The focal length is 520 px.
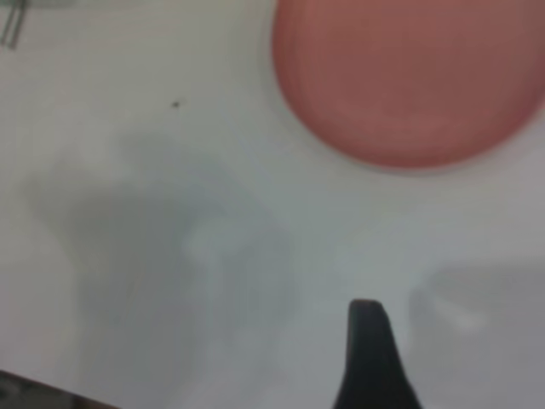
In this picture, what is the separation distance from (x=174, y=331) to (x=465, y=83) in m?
0.277

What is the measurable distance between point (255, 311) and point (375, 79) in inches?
7.57

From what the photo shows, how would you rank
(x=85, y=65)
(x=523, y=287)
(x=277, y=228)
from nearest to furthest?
(x=523, y=287) < (x=277, y=228) < (x=85, y=65)

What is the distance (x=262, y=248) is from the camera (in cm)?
38.6

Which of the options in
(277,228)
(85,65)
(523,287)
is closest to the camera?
(523,287)

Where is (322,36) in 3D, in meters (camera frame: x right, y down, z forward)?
(0.042, -0.132, 0.399)

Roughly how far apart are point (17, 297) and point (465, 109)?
1.248 feet

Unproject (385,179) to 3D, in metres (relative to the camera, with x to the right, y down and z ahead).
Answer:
(0.084, -0.021, 0.372)

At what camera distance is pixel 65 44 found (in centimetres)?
46.4

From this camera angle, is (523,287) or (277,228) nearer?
(523,287)

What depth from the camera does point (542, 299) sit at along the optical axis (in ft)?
1.091

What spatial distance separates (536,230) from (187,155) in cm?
25.7

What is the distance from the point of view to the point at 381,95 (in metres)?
0.380

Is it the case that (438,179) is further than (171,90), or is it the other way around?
(171,90)

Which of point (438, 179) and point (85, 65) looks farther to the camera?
point (85, 65)

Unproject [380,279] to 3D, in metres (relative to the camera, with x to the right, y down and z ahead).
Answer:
(0.078, 0.049, 0.360)

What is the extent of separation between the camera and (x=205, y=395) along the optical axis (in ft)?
1.245

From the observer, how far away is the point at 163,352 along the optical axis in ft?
1.290

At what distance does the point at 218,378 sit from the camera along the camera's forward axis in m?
0.379

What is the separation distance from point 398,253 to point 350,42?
163 millimetres

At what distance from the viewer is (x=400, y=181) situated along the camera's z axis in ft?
1.209

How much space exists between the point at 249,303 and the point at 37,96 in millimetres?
268

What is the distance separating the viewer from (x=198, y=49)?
42.9 cm
